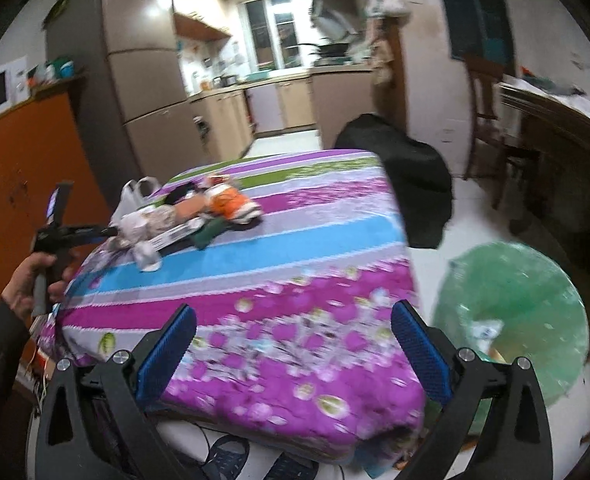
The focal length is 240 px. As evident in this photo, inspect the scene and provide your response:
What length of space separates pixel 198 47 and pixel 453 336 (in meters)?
3.602

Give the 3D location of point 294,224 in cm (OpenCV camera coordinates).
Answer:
(0.0, -2.2, 33.6)

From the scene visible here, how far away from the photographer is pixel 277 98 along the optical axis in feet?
8.853

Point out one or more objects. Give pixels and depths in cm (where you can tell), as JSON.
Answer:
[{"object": "green-lined trash bin", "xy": [518, 306]}, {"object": "black bag", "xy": [409, 186], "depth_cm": 106.8}]

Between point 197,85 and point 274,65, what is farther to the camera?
point 274,65

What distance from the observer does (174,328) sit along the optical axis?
3.47 inches

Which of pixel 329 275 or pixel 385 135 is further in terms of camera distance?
pixel 385 135

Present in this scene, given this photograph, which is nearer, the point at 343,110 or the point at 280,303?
the point at 280,303

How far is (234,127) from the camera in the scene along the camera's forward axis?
2.122 meters

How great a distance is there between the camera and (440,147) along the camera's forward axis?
1.326 metres

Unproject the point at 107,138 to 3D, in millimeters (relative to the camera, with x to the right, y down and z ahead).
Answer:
(-833, -451, 741)

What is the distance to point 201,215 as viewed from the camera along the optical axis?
333 millimetres

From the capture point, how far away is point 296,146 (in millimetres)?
2428

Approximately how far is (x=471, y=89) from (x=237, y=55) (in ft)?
10.012

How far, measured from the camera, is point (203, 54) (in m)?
2.344

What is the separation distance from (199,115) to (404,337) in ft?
6.226

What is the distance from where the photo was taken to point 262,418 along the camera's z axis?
145 millimetres

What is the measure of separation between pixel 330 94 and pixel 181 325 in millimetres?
1729
